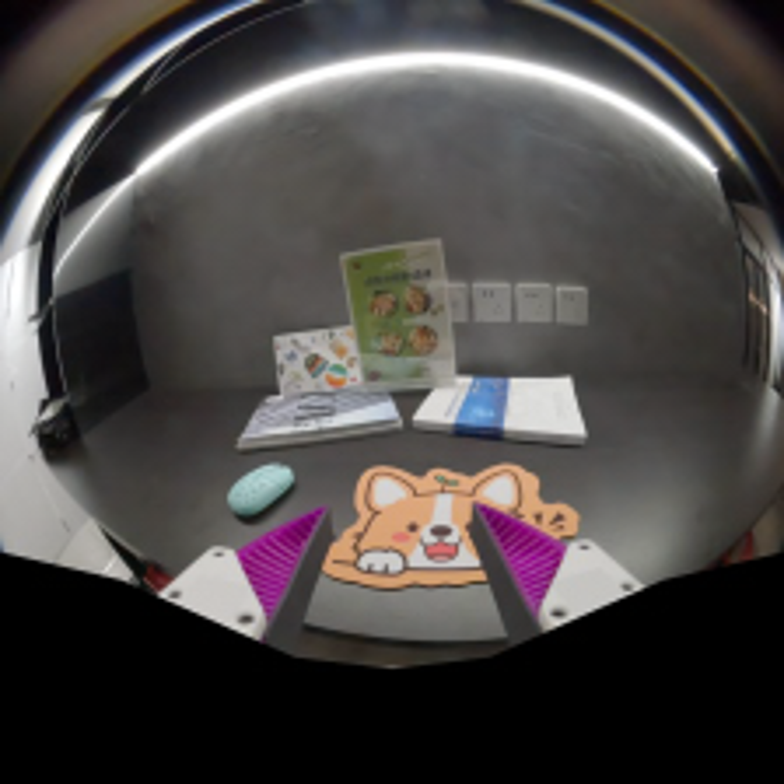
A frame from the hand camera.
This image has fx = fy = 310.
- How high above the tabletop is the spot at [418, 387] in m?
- It's 0.016 m up.
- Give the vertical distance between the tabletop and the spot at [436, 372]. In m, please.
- Its height is 0.050 m.
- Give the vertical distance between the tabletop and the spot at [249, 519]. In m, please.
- It's 0.000 m up.
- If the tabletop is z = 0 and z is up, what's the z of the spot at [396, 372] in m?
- Its height is 0.053 m.
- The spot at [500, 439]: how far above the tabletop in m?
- Its height is 0.000 m.
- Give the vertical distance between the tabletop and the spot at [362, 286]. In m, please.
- Its height is 0.243 m.
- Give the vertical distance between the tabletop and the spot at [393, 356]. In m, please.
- It's 0.087 m up.
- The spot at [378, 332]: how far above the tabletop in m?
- Its height is 0.143 m.
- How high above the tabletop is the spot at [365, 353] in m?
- Its height is 0.097 m.
